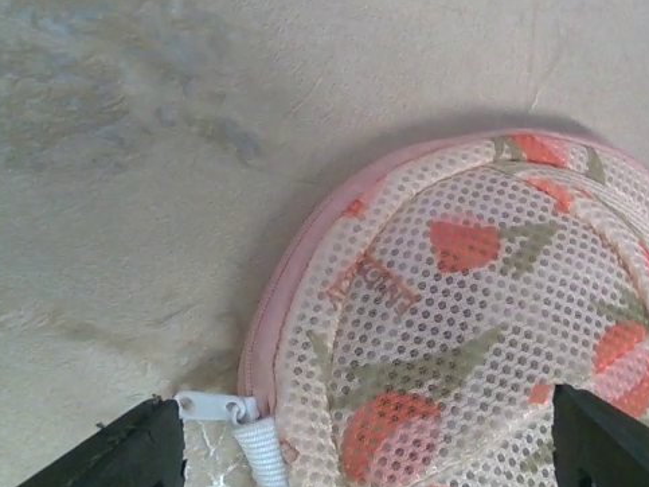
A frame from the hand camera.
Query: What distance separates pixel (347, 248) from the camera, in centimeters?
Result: Estimated at 14.1 centimeters.
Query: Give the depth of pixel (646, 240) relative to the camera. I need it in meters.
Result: Approximately 0.176 meters.
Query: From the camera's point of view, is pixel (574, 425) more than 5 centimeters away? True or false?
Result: true
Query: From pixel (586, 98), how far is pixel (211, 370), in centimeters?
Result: I'd say 17.7 centimeters.
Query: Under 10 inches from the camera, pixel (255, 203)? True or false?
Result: true
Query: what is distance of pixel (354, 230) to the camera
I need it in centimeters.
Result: I'd say 14.2 centimeters.
